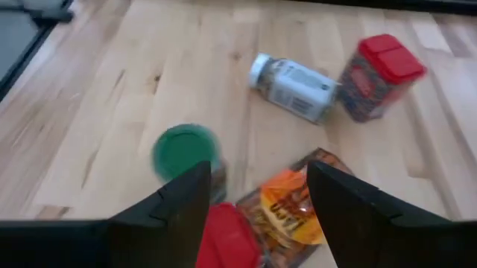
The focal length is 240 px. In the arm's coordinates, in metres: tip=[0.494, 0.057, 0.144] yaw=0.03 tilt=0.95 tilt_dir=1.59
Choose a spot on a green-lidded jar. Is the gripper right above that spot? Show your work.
Green-lidded jar: at (186, 146)
Going straight down, the gripper lands at: (244, 236)
Gap right in the image ≈ -0.043 m
Gap up in the image ≈ 0.035 m
Image right, in the arm's axes = (cos(yaw), sin(yaw)) = (cos(0.03), sin(0.03)) = (1.000, 0.030)
Image up, in the arm's axes = (-sin(yaw), cos(yaw)) = (-0.030, 1.000)
Move = gap right * image right + gap up * image up = -0.043 * (1.000, 0.030) + 0.035 * (-0.030, 1.000) = (-0.044, 0.034) m
New position = tip + move = (0.494, 0.057) + (-0.044, 0.034) = (0.450, 0.091) m
Distance to move = sqrt((-0.044)^2 + 0.034^2) = 0.056 m
Lined up (within 0.02 m)? 0.056 >= 0.02, so no
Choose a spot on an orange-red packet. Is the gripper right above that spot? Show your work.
Orange-red packet: at (276, 207)
Going straight down, the gripper lands at: (244, 236)
Gap right in the image ≈ 0.031 m
Gap up in the image ≈ 0.026 m
Image right, in the arm's axes = (cos(yaw), sin(yaw)) = (cos(0.03), sin(0.03)) = (1.000, 0.030)
Image up, in the arm's axes = (-sin(yaw), cos(yaw)) = (-0.030, 1.000)
Move = gap right * image right + gap up * image up = 0.031 * (1.000, 0.030) + 0.026 * (-0.030, 1.000) = (0.030, 0.027) m
New position = tip + move = (0.494, 0.057) + (0.030, 0.027) = (0.524, 0.084) m
Distance to move = sqrt(0.030^2 + 0.027^2) = 0.040 m
Lined up (within 0.02 m)? 0.040 >= 0.02, so no
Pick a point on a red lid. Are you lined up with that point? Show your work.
Red lid: at (396, 64)
Going straight down, the gripper lands at: (244, 236)
Gap right in the image ≈ 0.150 m
Gap up in the image ≈ 0.147 m
Image right, in the arm's axes = (cos(yaw), sin(yaw)) = (cos(0.03), sin(0.03)) = (1.000, 0.030)
Image up, in the arm's axes = (-sin(yaw), cos(yaw)) = (-0.030, 1.000)
Move = gap right * image right + gap up * image up = 0.150 * (1.000, 0.030) + 0.147 * (-0.030, 1.000) = (0.146, 0.151) m
New position = tip + move = (0.494, 0.057) + (0.146, 0.151) = (0.640, 0.208) m
Distance to move = sqrt(0.146^2 + 0.151^2) = 0.210 m
Lined up (within 0.02 m)? 0.210 >= 0.02, so no
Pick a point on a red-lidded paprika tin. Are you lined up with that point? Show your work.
Red-lidded paprika tin: at (383, 70)
Going straight down, the gripper lands at: (244, 236)
Gap right in the image ≈ 0.137 m
Gap up in the image ≈ 0.143 m
Image right, in the arm's axes = (cos(yaw), sin(yaw)) = (cos(0.03), sin(0.03)) = (1.000, 0.030)
Image up, in the arm's axes = (-sin(yaw), cos(yaw)) = (-0.030, 1.000)
Move = gap right * image right + gap up * image up = 0.137 * (1.000, 0.030) + 0.143 * (-0.030, 1.000) = (0.133, 0.147) m
New position = tip + move = (0.494, 0.057) + (0.133, 0.147) = (0.627, 0.204) m
Distance to move = sqrt(0.133^2 + 0.147^2) = 0.198 m
Lined up (within 0.02 m)? 0.198 >= 0.02, so no
